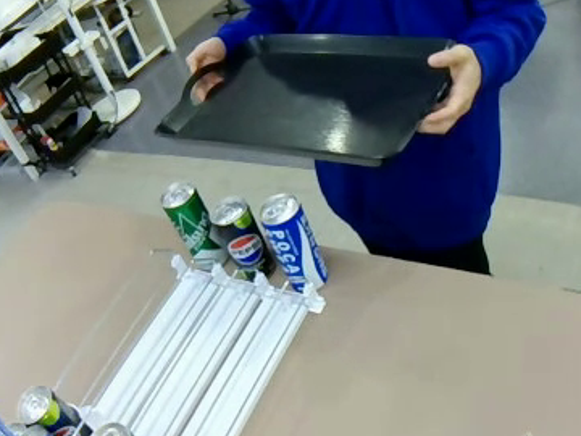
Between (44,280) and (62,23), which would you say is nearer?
(44,280)

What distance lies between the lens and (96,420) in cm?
70.4

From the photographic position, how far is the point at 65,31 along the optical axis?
3.205 meters

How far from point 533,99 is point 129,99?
2271 millimetres

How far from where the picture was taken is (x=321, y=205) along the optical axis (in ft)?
7.295

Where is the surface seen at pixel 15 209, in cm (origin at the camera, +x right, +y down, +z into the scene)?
(-151.8, -7.3, 299.4)

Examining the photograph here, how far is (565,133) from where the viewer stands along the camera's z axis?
2.129m

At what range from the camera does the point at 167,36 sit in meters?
3.626

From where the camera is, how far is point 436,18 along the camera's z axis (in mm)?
710

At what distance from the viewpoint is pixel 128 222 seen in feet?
3.292

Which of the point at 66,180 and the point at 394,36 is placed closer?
the point at 394,36

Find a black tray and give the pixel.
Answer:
(318, 97)

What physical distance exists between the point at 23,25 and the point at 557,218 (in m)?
2.934

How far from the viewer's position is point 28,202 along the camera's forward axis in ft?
9.829

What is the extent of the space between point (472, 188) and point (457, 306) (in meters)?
0.270

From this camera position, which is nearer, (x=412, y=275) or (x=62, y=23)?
(x=412, y=275)

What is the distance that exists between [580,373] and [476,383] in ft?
0.374

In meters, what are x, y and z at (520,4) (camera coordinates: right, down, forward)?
(0.285, -0.281, 0.678)
